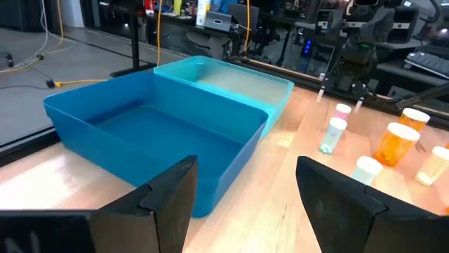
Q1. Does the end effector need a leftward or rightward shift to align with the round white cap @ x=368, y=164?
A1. right

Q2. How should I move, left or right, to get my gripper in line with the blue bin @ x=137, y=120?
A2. left

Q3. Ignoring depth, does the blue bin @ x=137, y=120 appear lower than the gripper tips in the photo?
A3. no

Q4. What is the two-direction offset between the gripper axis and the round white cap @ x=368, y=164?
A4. right by 16.9cm, down by 8.4cm

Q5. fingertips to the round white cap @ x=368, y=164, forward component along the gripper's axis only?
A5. approx. 15.7cm

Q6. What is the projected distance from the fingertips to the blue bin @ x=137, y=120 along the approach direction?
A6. approx. 28.4cm

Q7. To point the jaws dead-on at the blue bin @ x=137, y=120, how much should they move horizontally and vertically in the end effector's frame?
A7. left by 16.8cm, down by 6.7cm

